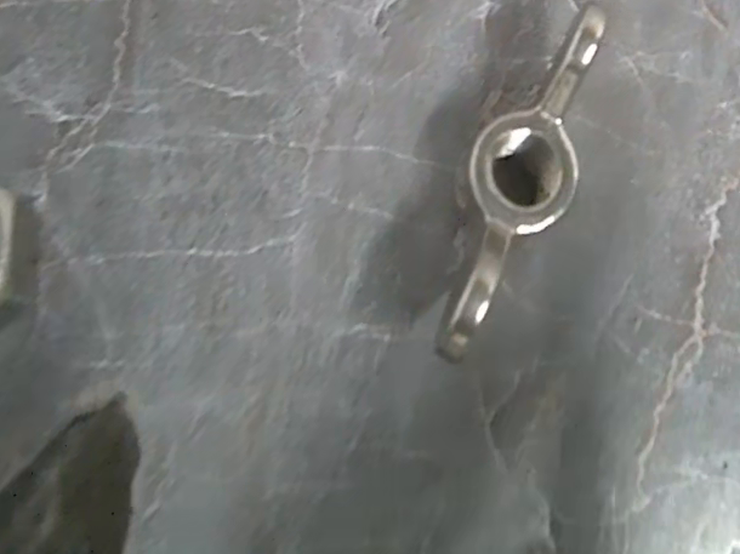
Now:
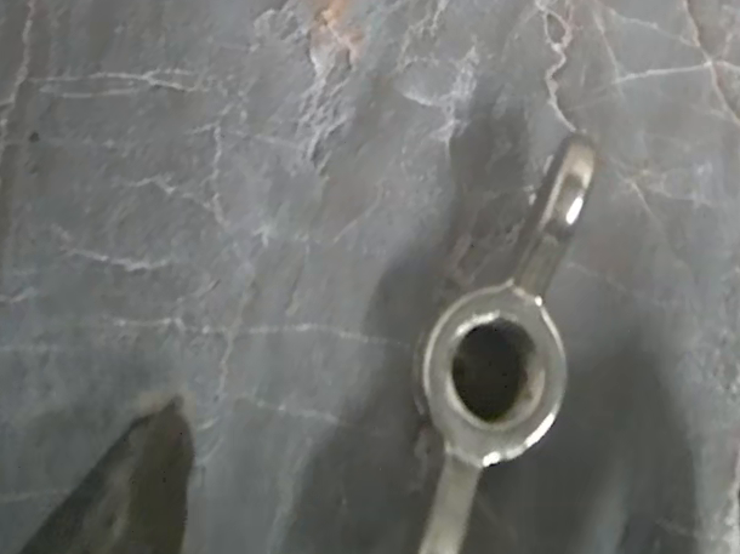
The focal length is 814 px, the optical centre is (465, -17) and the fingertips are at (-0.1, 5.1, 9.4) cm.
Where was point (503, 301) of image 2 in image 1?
[532, 121]
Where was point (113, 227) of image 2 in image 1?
[218, 63]
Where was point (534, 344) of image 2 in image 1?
[553, 155]
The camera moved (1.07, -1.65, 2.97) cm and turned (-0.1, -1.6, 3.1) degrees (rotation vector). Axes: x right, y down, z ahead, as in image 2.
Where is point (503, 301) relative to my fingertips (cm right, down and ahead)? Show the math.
Same point in image 1: (532, 121)
Lens distortion: small
With the camera's turn undone = (532, 121) rotated by (0.1, 1.6, -3.1) degrees = (562, 115)
Disparity in y = 115 − 301 = -186 px
Pixels from centre = 115 − (-17) = 132 px
Depth = (focal length × move down − pixels from centre × move ahead) ÷ disparity = (814 × (-1.65) − 132 × 2.97) ÷ (-186) = (-1343.1 − 392.04) ÷ (-186) = -1735.14 ÷ (-186) = 9.3 cm
Right of the camera ≈ 0.4 cm
Down from the camera ≈ 3.4 cm
Offset = (right, down, depth) − fingertips = (0.4, 3.4, 9.3) − (-0.1, 5.1, 9.4) = (0.5, -1.7, -0.1) cm
Between the fingers? maybe
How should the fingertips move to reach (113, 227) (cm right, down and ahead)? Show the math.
Same point in image 1: (218, 63)
Lens distortion: small
With the camera's turn undone = (218, 63) rotated by (0.1, 1.6, -3.1) degrees = (247, 73)
Disparity in y = 73 − 227 = -154 px
Pixels from centre = 73 − (-17) = 90 px
Depth = (focal length × move down − pixels from centre × move ahead) ÷ disparity = (814 × (-1.65) − 90 × 2.97) ÷ (-154) = (-1343.1 − 267.3) ÷ (-154) = -1610.4 ÷ (-154) = 10.5 cm
Right of the camera ≈ -4.6 cm
Down from the camera ≈ 3.0 cm
Offset = (right, down, depth) − fingertips = (-4.6, 3.0, 10.5) − (-0.1, 5.1, 9.4) = (-4.5, -2.1, 1.1) cm
Between the fingers? no
